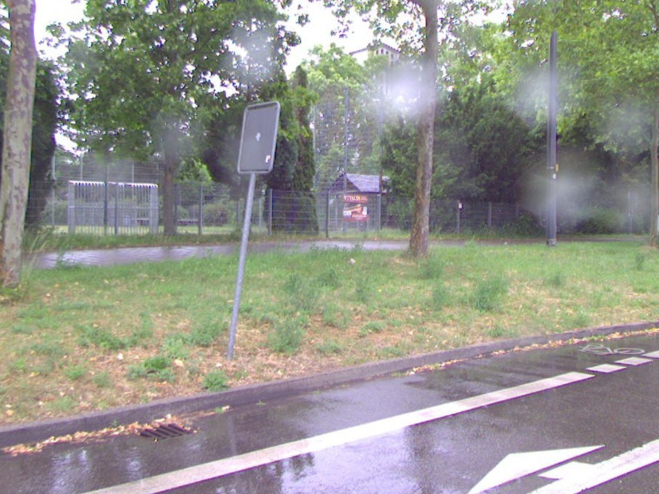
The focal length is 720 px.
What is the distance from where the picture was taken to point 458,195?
96.3ft

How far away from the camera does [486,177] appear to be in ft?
97.0

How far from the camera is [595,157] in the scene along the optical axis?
3848 cm

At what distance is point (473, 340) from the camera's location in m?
9.03

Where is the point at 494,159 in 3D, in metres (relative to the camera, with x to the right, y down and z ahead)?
(6.86, -3.50, 29.91)

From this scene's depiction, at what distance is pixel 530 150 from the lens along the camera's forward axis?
35.1 meters

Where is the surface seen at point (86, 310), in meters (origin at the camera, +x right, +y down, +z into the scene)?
(-2.70, 0.67, 7.95)

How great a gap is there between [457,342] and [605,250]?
44.0 feet

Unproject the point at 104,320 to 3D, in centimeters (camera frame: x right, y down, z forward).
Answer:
(-243, 76, 772)

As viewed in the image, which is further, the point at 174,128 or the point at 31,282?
the point at 174,128

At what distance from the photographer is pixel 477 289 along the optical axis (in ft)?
35.7

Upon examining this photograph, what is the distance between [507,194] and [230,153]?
15.7 meters

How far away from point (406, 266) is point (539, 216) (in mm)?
22677

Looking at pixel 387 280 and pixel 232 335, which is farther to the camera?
pixel 387 280

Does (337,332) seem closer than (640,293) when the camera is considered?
Yes

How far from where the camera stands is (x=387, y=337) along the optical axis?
8575mm

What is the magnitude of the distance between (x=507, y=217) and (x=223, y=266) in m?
22.2

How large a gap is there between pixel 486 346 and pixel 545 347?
3.73 ft

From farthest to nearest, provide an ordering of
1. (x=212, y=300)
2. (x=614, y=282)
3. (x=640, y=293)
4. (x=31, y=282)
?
1. (x=614, y=282)
2. (x=640, y=293)
3. (x=212, y=300)
4. (x=31, y=282)

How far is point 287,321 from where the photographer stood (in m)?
7.88

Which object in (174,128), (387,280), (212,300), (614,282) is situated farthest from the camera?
(174,128)

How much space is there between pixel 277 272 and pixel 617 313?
17.7 ft

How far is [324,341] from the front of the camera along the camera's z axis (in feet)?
26.4
